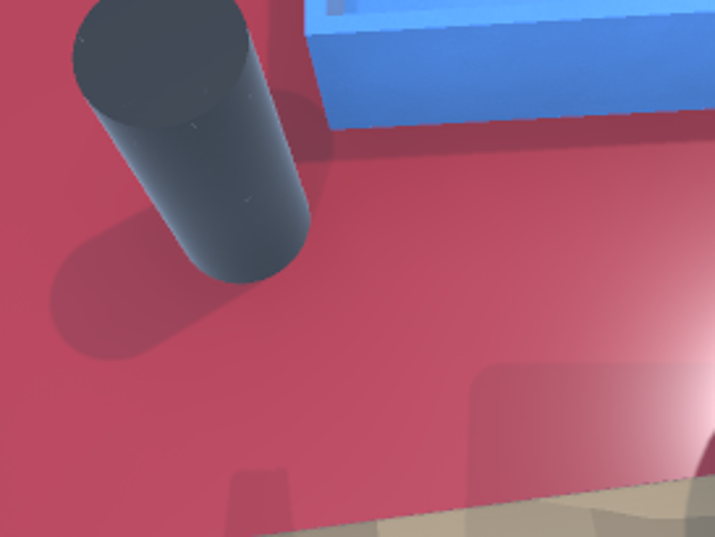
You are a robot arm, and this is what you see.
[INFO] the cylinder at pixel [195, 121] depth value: 207 millimetres
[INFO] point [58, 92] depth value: 303 millimetres
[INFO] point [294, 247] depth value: 278 millimetres
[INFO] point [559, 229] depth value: 278 millimetres
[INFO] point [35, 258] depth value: 289 millimetres
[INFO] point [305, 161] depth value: 290 millimetres
